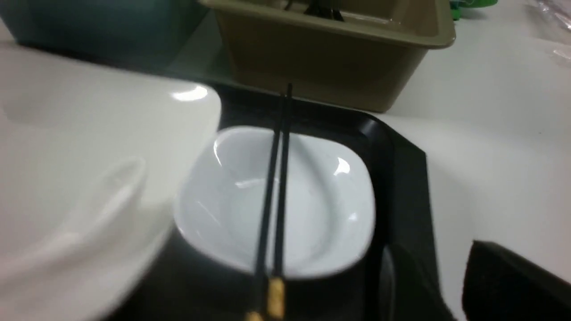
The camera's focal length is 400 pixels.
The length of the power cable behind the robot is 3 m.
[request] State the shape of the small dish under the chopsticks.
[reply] It is a shallow, rounded square.
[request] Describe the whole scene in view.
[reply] A pair of dark chopsticks lies across a small white dish on a black tray, with a larger white dish and what looks like a white spoon blurred at the left. A brown bin stands behind the tray on a white surface, with part of a blue-green object at the upper left. Dark gripper fingers show at the lower right.
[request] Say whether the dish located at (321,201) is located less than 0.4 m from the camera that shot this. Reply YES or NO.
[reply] YES.
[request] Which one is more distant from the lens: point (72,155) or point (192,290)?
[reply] Point (72,155).
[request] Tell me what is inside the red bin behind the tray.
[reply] The bin is brown, not red; some dark items are inside.
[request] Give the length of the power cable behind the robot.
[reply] The power cable is 3 m long.
